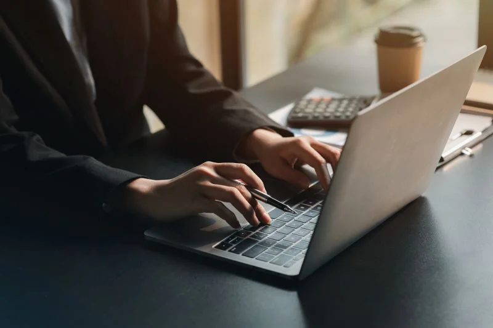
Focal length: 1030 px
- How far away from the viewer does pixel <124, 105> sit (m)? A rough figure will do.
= 1.78
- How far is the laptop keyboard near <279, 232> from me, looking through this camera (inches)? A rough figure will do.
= 52
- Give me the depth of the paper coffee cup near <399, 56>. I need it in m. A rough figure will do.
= 1.80
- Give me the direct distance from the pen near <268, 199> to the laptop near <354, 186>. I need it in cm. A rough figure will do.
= 17
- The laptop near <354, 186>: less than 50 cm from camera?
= No.
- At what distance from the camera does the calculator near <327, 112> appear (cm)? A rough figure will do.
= 172
